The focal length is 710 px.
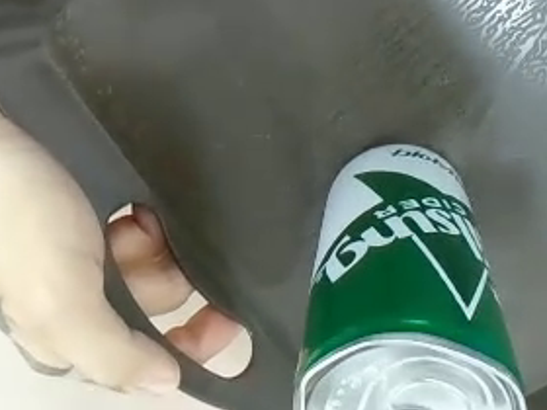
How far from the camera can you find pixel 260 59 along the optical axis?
9.68 inches

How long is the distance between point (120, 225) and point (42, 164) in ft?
0.173

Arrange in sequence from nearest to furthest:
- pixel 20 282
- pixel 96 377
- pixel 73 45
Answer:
1. pixel 20 282
2. pixel 96 377
3. pixel 73 45

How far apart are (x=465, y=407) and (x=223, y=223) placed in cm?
14.4

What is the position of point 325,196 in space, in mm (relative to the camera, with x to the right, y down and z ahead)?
(19, -3, 260)

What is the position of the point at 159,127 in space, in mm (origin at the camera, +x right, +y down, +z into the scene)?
(-43, -29, 262)

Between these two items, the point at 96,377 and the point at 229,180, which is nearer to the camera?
the point at 96,377

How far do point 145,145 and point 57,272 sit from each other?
2.79 inches

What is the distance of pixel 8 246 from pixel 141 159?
0.244 ft

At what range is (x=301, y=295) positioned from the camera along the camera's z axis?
0.276 m

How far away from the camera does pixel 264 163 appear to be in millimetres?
259

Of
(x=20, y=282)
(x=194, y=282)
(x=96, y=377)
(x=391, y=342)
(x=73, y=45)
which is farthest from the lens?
(x=194, y=282)

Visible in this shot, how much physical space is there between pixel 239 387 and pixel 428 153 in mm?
128

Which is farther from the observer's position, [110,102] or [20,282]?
[110,102]

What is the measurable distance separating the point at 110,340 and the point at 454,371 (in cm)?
12.6

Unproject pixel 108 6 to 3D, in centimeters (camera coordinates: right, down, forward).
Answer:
(-6.1, -7.2, 24.8)

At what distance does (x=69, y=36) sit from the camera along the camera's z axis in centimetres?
25.5

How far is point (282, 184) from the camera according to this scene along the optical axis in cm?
26.1

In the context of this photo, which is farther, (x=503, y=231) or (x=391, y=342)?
(x=503, y=231)

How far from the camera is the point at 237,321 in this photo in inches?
10.74

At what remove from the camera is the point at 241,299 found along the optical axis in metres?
0.281

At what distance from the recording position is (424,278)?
16.4 cm

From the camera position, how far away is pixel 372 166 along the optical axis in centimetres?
23.0
